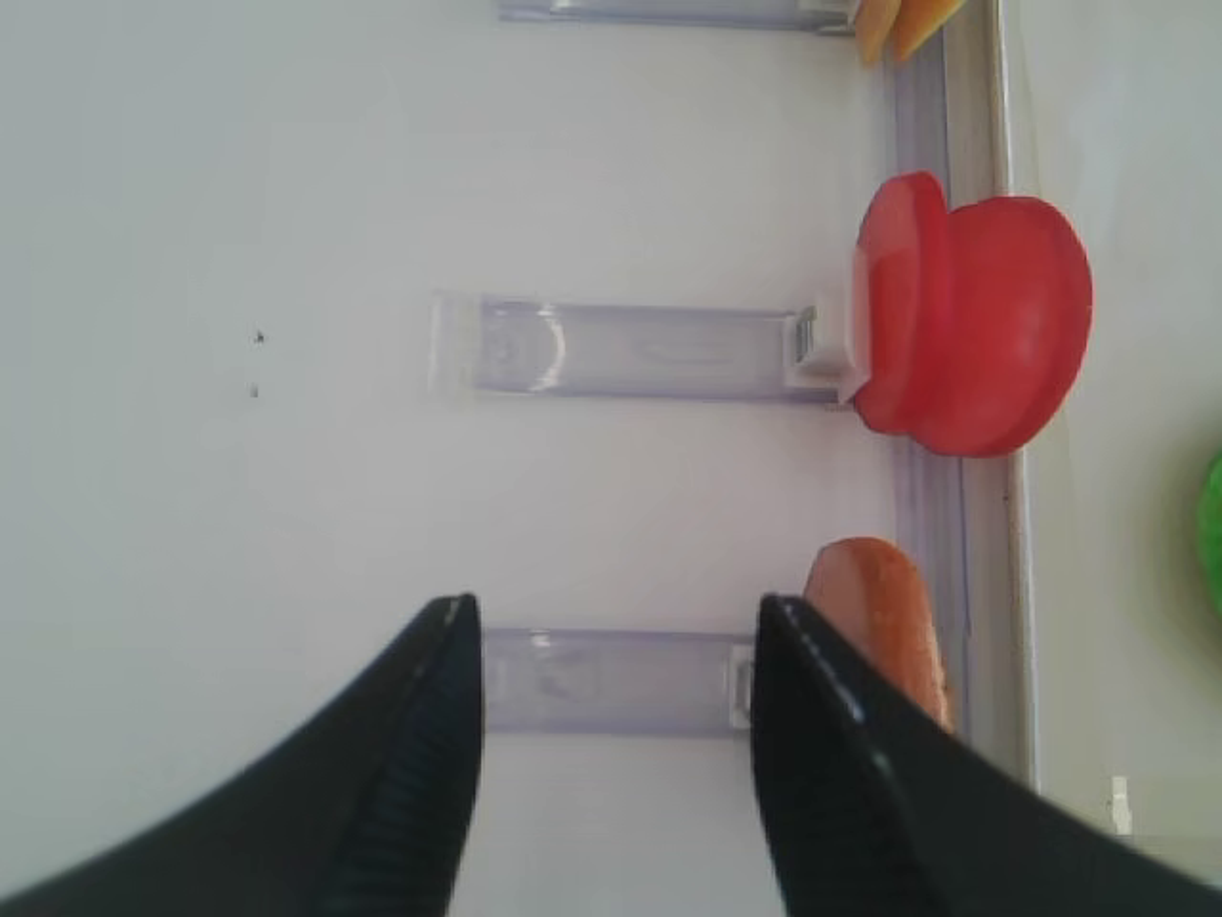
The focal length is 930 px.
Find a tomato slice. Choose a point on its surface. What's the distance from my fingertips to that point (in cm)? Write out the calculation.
Where the fingertips would meet: at (621, 632), depth ≈ 12.1 cm
Tomato slice: at (902, 239), depth ≈ 27.3 cm
Forward = object depth - fingertip depth = 27.3 - 12.1 = 15.2 cm
Right of the fingertips ≈ 8.3 cm
Down from the fingertips ≈ -7.9 cm
Total distance = √(forward² + right² + down²) = √(15.2² + 8.3² + (-7.9)²) = 19.0 cm
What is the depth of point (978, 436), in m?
0.279
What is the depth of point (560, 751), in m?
0.305
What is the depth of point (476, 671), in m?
0.114
